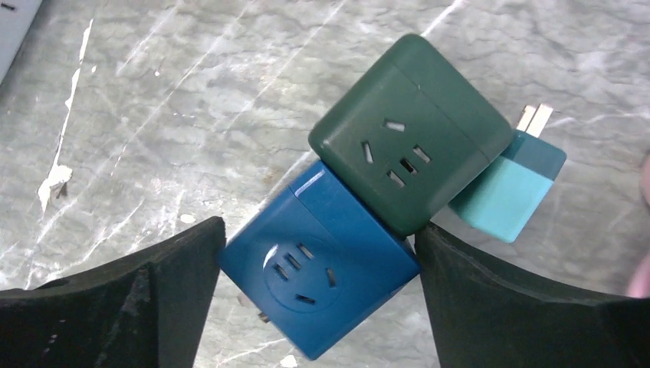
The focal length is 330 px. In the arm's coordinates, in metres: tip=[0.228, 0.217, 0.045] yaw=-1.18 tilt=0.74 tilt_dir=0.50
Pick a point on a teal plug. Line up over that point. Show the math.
Teal plug: pixel (495, 205)
Where the gripper would land: (318, 224)
Offset right in the image: about 0.075 m
Offset up in the image: about 0.010 m
Image right, in the arm's axes = (cos(yaw), sin(yaw)) = (cos(-1.18), sin(-1.18)) = (0.381, -0.925)
Image up, in the arm's axes = (-sin(yaw), cos(yaw)) = (0.925, 0.381)
Move = offset right * image right + offset up * image up = 0.075 * (0.381, -0.925) + 0.010 * (0.925, 0.381) = (0.038, -0.066) m
New position = tip + move = (0.228, 0.217) + (0.038, -0.066) = (0.266, 0.151) m
Distance to move = sqrt(0.038^2 + (-0.066)^2) = 0.076 m
Lined up before moving (within 0.02 m)? 0.076 >= 0.02, so no
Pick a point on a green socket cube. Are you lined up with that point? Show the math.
Green socket cube: pixel (411, 134)
Where the gripper would land: (318, 224)
Offset right in the image: about 0.037 m
Offset up in the image: about 0.040 m
Image right, in the arm's axes = (cos(yaw), sin(yaw)) = (cos(-1.18), sin(-1.18)) = (0.381, -0.925)
Image up, in the arm's axes = (-sin(yaw), cos(yaw)) = (0.925, 0.381)
Move = offset right * image right + offset up * image up = 0.037 * (0.381, -0.925) + 0.040 * (0.925, 0.381) = (0.051, -0.019) m
New position = tip + move = (0.228, 0.217) + (0.051, -0.019) = (0.279, 0.198) m
Distance to move = sqrt(0.051^2 + (-0.019)^2) = 0.054 m
Lined up (within 0.02 m)? 0.054 >= 0.02, so no
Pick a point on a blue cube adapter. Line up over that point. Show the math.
Blue cube adapter: pixel (314, 260)
Where the gripper would land: (318, 224)
Offset right in the image: about 0.002 m
Offset up in the image: about -0.007 m
Image right, in the arm's axes = (cos(yaw), sin(yaw)) = (cos(-1.18), sin(-1.18)) = (0.381, -0.925)
Image up, in the arm's axes = (-sin(yaw), cos(yaw)) = (0.925, 0.381)
Move = offset right * image right + offset up * image up = 0.002 * (0.381, -0.925) + (-0.007) * (0.925, 0.381) = (-0.006, -0.005) m
New position = tip + move = (0.228, 0.217) + (-0.006, -0.005) = (0.222, 0.212) m
Distance to move = sqrt((-0.006)^2 + (-0.005)^2) = 0.008 m
Lined up before moving (within 0.02 m)? 0.008 < 0.02, so yes
